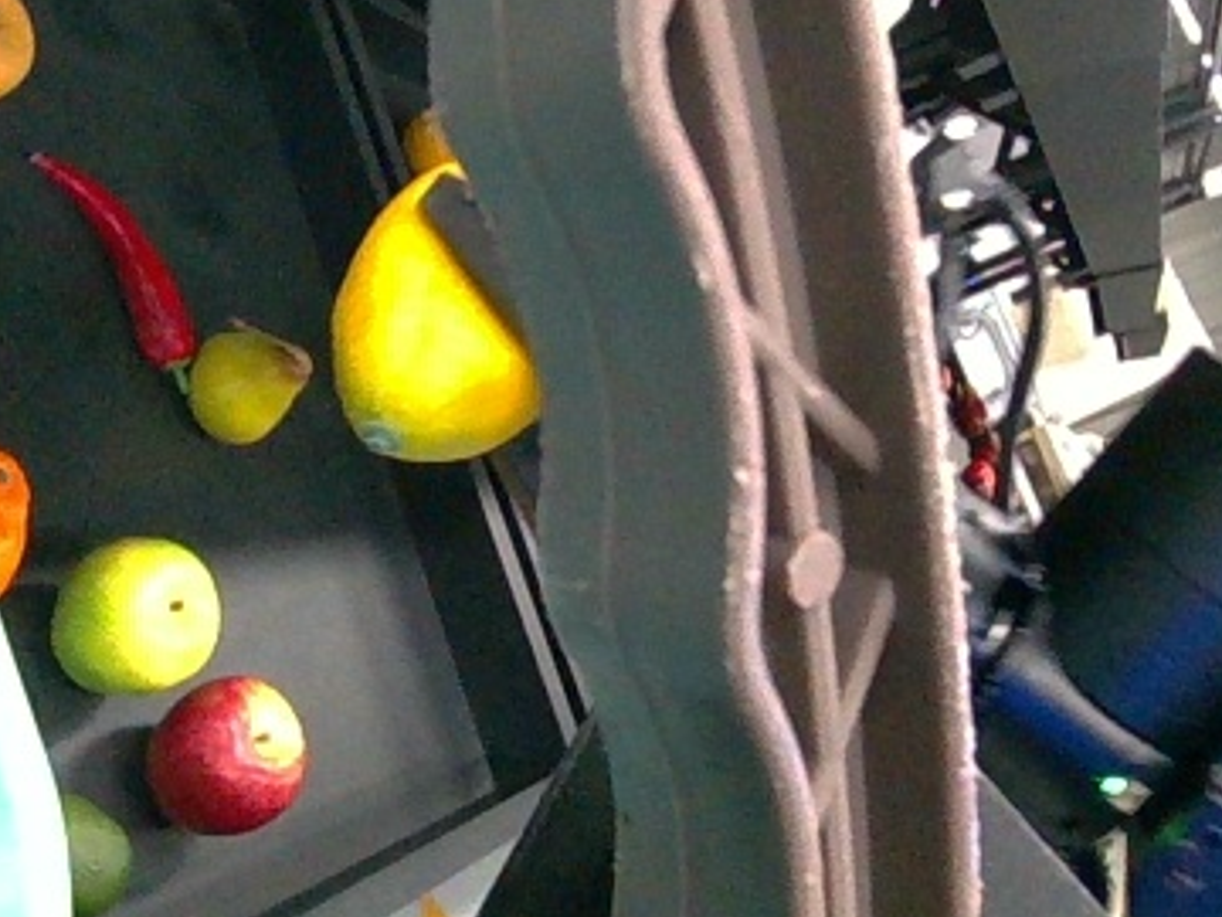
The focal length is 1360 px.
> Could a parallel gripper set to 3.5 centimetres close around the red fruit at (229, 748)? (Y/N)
N
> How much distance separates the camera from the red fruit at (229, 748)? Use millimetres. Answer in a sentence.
Seen from the camera, the red fruit at (229, 748) lies at a depth of 681 millimetres.
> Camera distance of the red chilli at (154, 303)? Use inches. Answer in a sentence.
From the viewpoint of this photo, the red chilli at (154, 303) is 32.0 inches away.
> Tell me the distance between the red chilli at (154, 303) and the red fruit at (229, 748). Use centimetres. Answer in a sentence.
The 3D distance between the red chilli at (154, 303) and the red fruit at (229, 748) comes to 27.9 centimetres.
